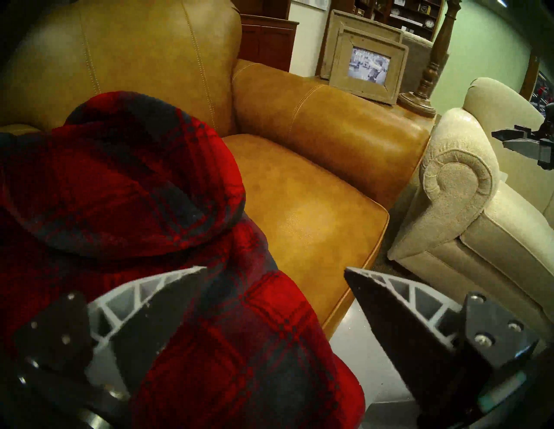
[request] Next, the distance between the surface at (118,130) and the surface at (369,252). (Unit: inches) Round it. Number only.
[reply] 18
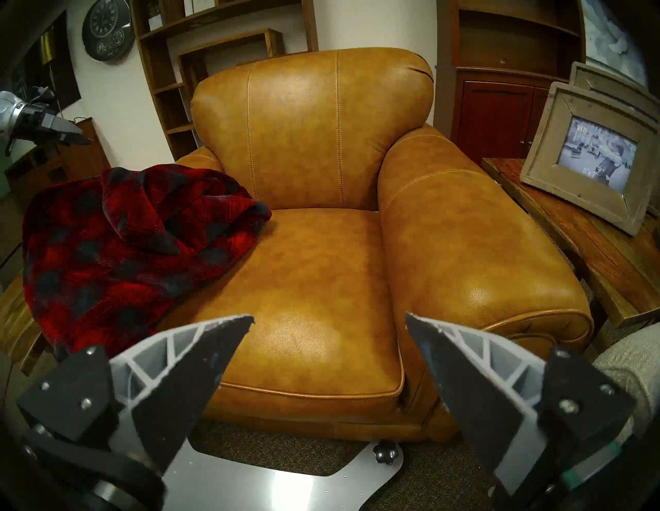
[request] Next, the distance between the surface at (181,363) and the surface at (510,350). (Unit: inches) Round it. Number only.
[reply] 4
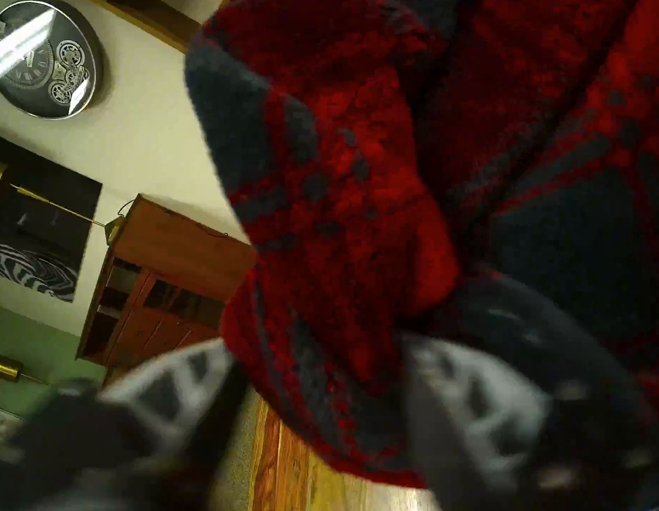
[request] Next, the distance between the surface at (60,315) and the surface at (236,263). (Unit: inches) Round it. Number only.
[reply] 83
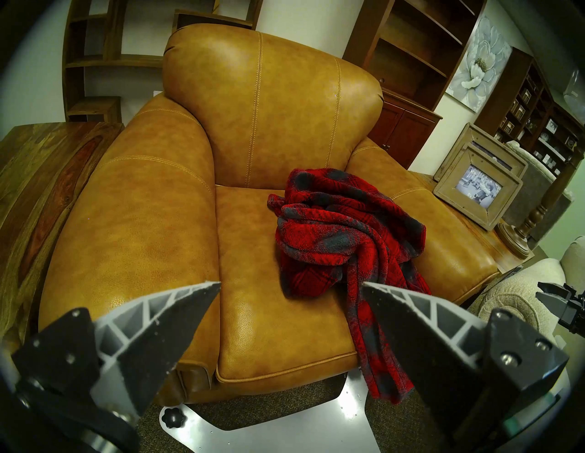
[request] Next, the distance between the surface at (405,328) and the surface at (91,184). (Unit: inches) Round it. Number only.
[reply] 19
